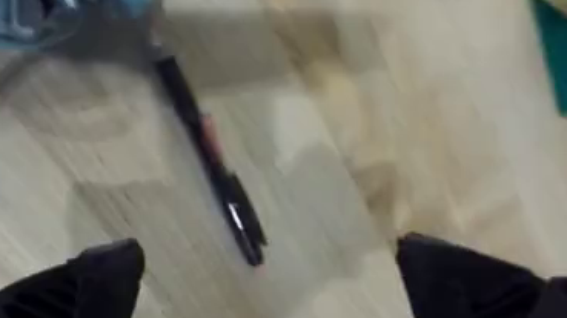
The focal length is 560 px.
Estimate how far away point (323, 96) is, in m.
0.31
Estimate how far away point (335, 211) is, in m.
0.34
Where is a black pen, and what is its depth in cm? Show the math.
Pixel: (240, 218)
Edges: (153, 35), (262, 262)
Span in pixels = √((262 - 153)² + (262 - 35)²) = 252 px
Physical span ≈ 13.8 cm
Depth = focal length · physical span / span in pixels = 560 · 13.8 / 252 = 30.7 cm
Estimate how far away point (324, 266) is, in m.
0.35
